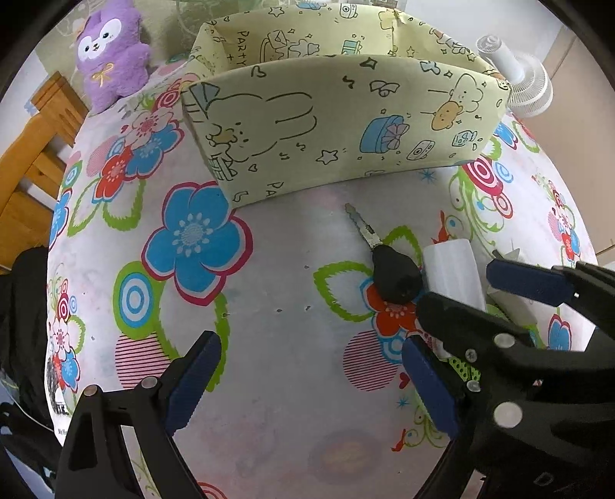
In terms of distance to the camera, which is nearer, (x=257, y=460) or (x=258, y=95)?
(x=258, y=95)

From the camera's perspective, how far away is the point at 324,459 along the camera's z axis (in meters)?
0.113

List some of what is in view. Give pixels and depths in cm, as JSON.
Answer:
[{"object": "black-headed key", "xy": [388, 265], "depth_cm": 14.4}]

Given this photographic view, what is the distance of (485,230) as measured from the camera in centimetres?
15.5

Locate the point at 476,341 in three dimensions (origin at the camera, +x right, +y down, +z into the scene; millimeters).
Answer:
(54, 24, 60)

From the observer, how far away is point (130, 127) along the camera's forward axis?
0.192 m

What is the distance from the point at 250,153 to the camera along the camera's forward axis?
10.6cm

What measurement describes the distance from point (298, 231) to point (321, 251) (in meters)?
0.020

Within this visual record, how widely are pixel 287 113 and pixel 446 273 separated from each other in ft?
0.353

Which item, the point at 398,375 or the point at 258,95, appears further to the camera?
the point at 398,375

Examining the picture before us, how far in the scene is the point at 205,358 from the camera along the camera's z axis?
3.56 inches

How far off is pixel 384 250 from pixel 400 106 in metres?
0.089

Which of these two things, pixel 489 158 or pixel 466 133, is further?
pixel 489 158

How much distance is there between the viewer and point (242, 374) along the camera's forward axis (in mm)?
128

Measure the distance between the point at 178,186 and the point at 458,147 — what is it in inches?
8.70

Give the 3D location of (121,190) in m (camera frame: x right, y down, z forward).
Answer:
(-0.182, -0.075, 0.165)

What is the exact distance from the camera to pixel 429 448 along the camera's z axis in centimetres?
11.2

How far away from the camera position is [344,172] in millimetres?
144
